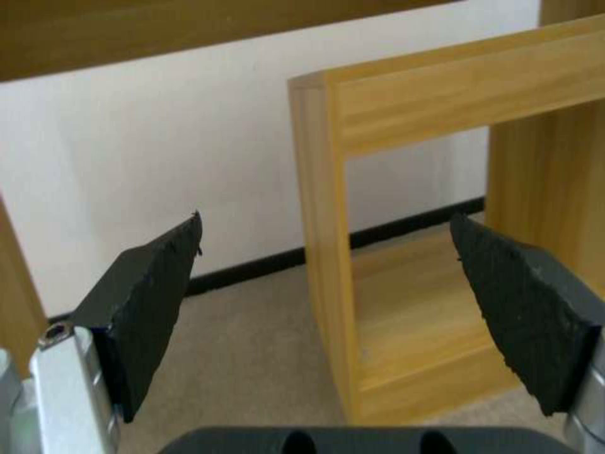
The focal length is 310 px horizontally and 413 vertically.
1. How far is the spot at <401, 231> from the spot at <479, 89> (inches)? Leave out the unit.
29.6
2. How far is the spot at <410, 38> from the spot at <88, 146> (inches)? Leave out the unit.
38.9
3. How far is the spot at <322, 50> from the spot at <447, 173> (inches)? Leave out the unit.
21.3
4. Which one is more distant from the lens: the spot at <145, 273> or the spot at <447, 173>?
spot at <447, 173>
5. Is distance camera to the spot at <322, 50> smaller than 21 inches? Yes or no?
no
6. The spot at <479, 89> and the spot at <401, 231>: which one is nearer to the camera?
spot at <479, 89>
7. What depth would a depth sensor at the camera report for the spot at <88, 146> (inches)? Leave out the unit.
34.5
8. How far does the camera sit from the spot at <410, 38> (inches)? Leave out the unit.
36.8
